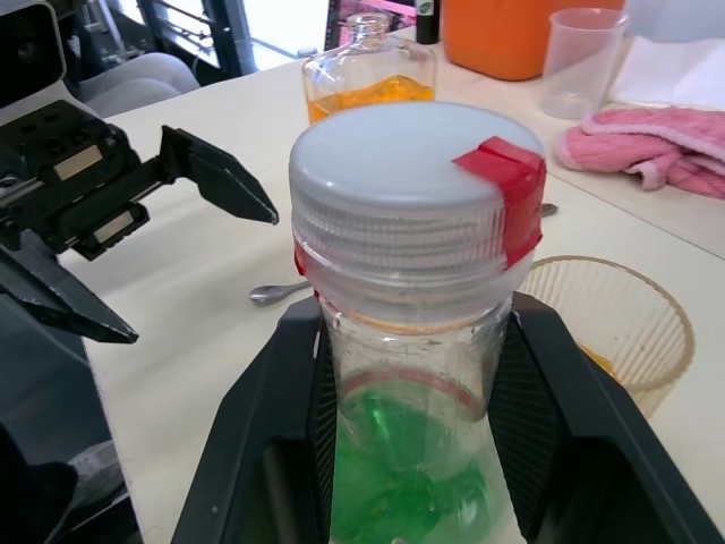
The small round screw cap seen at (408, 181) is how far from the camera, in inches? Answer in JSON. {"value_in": 2.3}
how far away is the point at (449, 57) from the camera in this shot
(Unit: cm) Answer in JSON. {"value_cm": 61.2}
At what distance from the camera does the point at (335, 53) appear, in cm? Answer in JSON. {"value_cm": 32.0}
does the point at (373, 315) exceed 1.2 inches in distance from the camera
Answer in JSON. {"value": true}
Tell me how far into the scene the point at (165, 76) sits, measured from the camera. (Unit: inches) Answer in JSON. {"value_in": 35.1}
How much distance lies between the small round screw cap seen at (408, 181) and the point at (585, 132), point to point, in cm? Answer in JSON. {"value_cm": 42.3}
